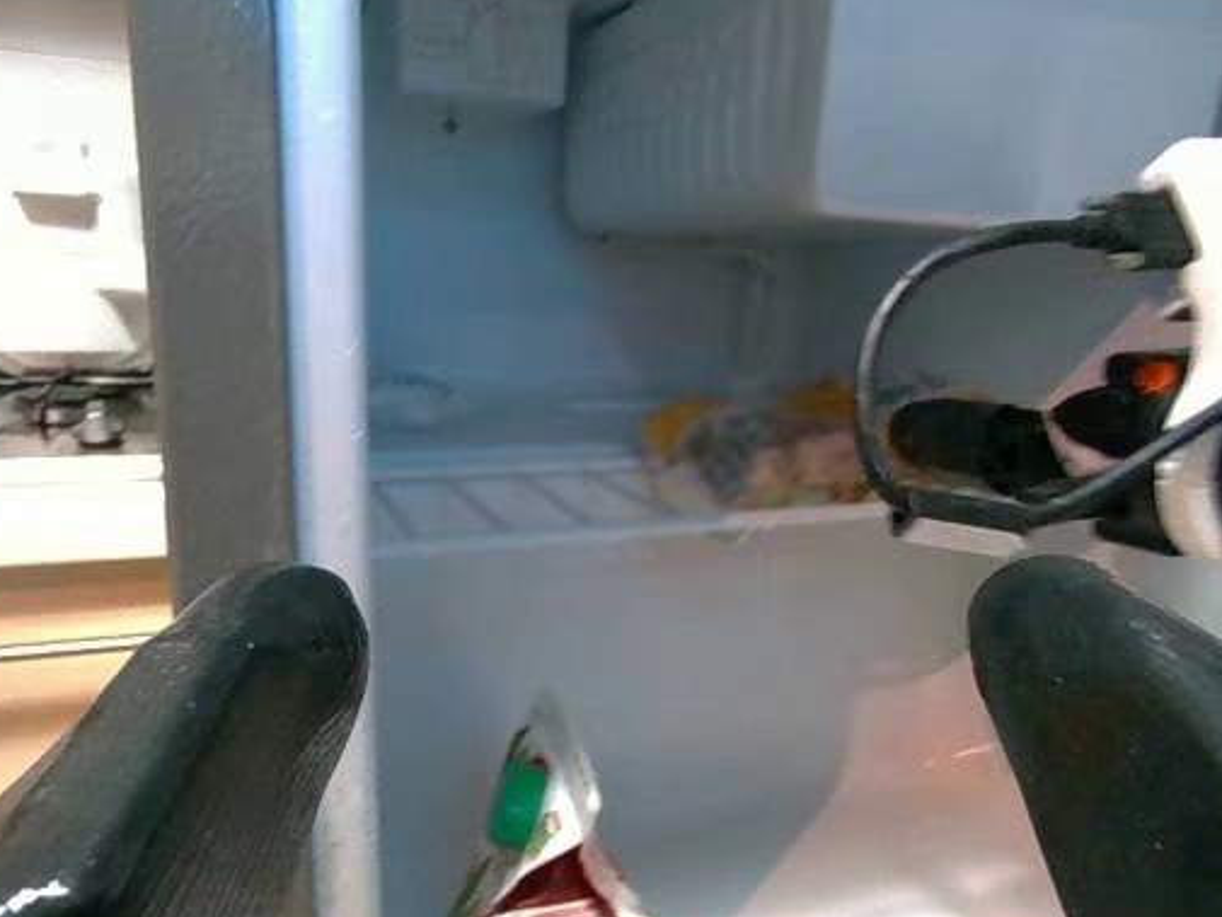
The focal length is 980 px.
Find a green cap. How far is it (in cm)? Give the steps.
Pixel: (521, 792)
Endpoints: (505, 848), (531, 765)
Size in the image = √((531 − 505)² + (848 − 765)²) = 87 px
Real size ≈ 3.0 cm
Distance = focal length × real size / size in the image = 980 × 3.0 / 87 = 33.8 cm
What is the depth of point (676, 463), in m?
0.415
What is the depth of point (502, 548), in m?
0.330
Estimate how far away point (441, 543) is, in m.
0.326
